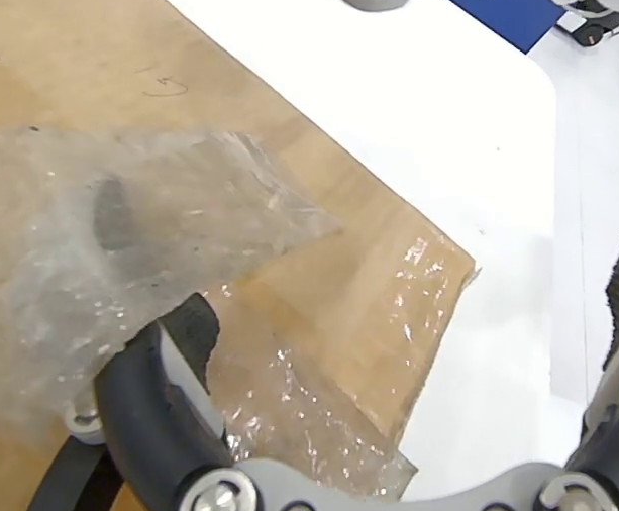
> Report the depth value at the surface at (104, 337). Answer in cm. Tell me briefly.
Close to 8.5 centimetres.
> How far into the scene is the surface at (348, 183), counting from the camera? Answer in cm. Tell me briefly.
Roughly 20.2 centimetres from the viewpoint.
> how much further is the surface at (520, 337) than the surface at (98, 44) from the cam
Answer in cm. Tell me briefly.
Roughly 23.0 centimetres farther from the camera.
